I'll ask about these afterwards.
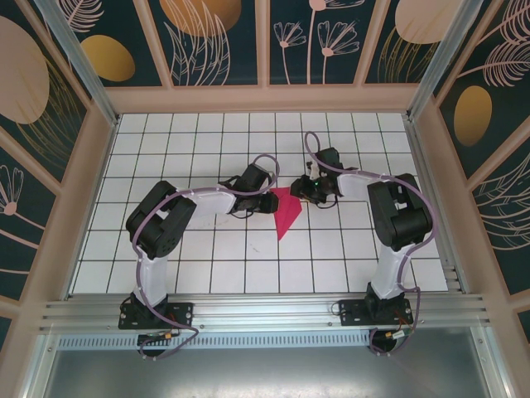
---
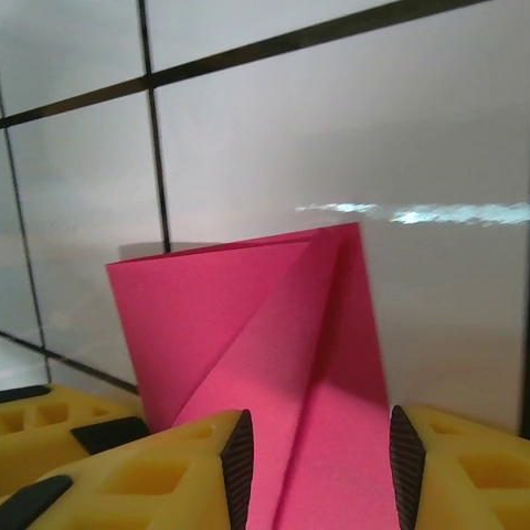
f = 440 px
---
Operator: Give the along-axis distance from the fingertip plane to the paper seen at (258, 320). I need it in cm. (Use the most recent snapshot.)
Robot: 2.6 cm
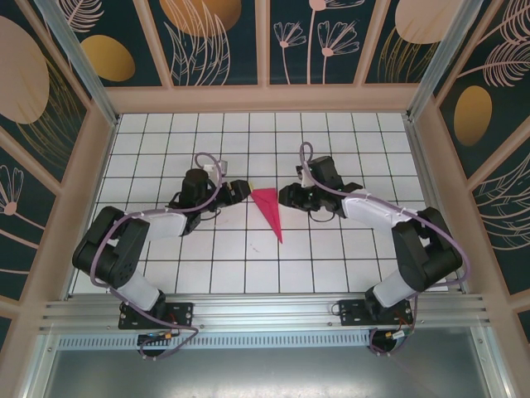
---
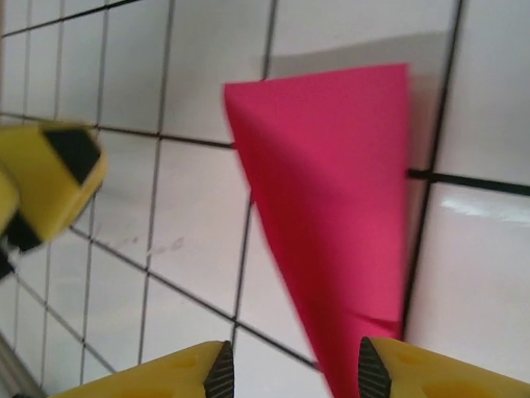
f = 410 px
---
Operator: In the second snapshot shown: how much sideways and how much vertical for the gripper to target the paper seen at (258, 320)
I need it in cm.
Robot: 1.6 cm left / 1.1 cm up
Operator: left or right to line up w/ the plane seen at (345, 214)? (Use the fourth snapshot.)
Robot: right
